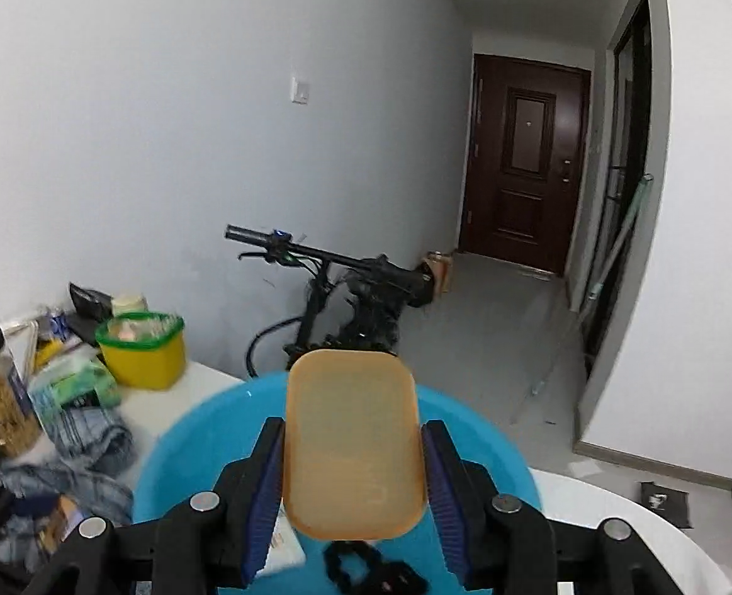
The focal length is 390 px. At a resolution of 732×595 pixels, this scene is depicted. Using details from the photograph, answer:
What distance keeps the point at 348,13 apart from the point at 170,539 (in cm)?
177.0

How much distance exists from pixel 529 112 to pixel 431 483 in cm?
407.9

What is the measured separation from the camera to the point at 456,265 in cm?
374.9

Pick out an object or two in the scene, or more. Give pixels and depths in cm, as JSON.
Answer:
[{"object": "tan soap dish", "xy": [355, 451], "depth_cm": 10.9}]

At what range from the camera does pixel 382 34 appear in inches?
63.71

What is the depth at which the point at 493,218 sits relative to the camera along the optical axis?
12.630ft

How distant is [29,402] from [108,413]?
0.129 metres

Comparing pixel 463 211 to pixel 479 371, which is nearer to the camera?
pixel 479 371

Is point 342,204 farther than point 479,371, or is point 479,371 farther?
point 479,371

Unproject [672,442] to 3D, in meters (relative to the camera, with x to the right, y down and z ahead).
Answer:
(1.324, 0.578, 1.183)

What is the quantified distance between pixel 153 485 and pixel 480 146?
13.292ft

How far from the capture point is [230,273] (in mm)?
1141

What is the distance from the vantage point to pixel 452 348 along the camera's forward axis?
2264mm

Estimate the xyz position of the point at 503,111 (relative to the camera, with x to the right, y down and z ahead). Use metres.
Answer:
(1.388, -1.894, 3.436)

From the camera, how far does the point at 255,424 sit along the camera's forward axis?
397 mm

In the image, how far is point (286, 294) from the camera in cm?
144.7

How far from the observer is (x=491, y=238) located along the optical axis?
391.7 cm
